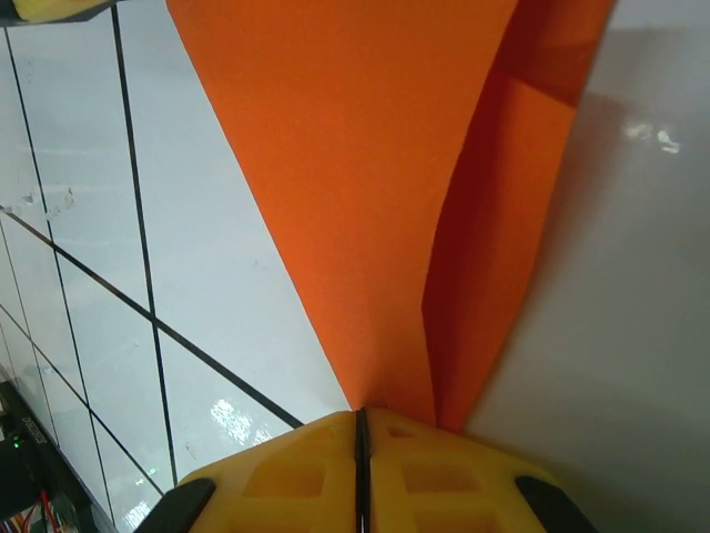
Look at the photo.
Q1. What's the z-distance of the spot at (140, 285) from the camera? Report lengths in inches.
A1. Roughly 6.2 in

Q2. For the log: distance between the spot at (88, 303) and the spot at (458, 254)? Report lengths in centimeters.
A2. Roughly 19.4 cm

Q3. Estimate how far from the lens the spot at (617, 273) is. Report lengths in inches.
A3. Roughly 2.2 in

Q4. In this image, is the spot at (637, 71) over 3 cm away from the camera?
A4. Yes

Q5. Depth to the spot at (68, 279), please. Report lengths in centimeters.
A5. Roughly 21.2 cm

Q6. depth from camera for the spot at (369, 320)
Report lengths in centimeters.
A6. Roughly 8.3 cm

